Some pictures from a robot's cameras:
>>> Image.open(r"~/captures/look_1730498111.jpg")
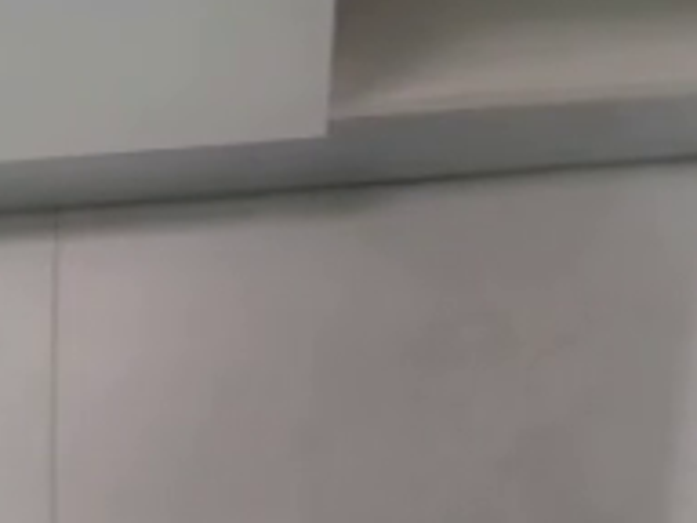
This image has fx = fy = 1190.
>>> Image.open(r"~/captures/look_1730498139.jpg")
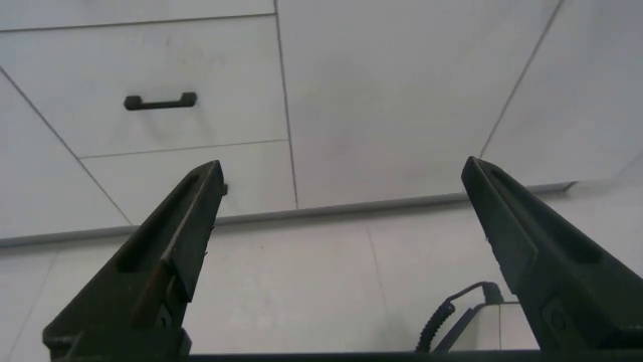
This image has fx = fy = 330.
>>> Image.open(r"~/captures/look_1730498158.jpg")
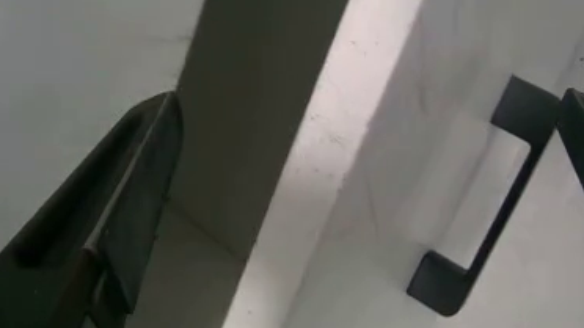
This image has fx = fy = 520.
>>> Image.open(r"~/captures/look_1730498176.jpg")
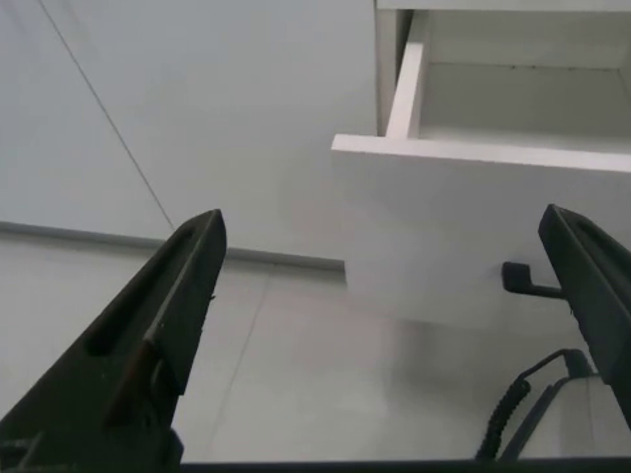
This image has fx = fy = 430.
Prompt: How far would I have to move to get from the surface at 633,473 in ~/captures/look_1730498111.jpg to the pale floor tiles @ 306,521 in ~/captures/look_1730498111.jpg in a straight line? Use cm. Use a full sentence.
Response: Taking depth into account, the surface at 633,473 in ~/captures/look_1730498111.jpg and the pale floor tiles @ 306,521 in ~/captures/look_1730498111.jpg are 22.3 centimeters apart.

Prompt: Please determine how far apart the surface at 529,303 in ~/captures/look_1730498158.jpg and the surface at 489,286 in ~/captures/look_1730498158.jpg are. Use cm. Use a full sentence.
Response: Measured point to point, the surface at 529,303 in ~/captures/look_1730498158.jpg and the surface at 489,286 in ~/captures/look_1730498158.jpg are 4.8 centimeters apart.

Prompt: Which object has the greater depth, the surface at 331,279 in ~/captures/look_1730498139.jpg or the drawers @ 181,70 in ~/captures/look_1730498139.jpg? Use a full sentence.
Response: Of the surface at 331,279 in ~/captures/look_1730498139.jpg and the drawers @ 181,70 in ~/captures/look_1730498139.jpg, the camera is farther from the surface at 331,279 in ~/captures/look_1730498139.jpg.

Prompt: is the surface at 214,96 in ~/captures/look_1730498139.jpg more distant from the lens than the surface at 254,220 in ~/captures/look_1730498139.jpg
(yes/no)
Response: no

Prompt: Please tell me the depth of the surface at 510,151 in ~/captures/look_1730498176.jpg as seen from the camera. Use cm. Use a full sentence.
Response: In camera coordinates, the surface at 510,151 in ~/captures/look_1730498176.jpg has a depth of 26.2 centimeters.

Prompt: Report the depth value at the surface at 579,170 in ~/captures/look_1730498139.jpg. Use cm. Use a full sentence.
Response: From the lens, the surface at 579,170 in ~/captures/look_1730498139.jpg is about 72.6 centimeters away.

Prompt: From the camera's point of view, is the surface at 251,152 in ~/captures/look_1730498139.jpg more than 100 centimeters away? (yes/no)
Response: no

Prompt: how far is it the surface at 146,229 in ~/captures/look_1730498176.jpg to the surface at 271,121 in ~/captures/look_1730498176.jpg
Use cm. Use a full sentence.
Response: Measured in 3D, the distance from the surface at 146,229 in ~/captures/look_1730498176.jpg to the surface at 271,121 in ~/captures/look_1730498176.jpg is 38.5 centimeters.

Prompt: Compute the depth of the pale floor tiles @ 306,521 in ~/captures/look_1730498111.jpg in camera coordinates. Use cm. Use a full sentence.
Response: The distance between the lens and the pale floor tiles @ 306,521 in ~/captures/look_1730498111.jpg is 76.3 centimeters.

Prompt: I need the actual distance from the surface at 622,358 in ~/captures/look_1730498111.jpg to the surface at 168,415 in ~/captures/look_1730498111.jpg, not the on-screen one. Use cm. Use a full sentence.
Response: As the crow flies, the surface at 622,358 in ~/captures/look_1730498111.jpg to the surface at 168,415 in ~/captures/look_1730498111.jpg is 32.7 centimeters.

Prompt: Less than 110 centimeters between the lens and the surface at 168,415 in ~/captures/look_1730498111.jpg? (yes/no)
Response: yes

